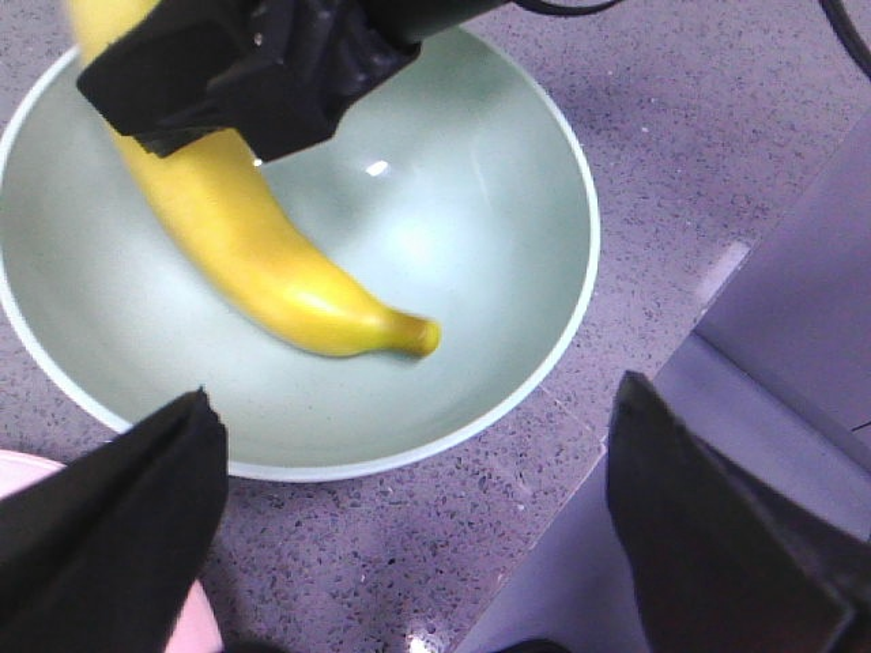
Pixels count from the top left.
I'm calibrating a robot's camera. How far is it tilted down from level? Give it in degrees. 63 degrees
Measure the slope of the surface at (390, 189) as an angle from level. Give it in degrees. 37 degrees
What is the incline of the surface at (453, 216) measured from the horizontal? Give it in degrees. 56 degrees
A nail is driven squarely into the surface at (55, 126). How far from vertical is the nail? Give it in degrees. 73 degrees
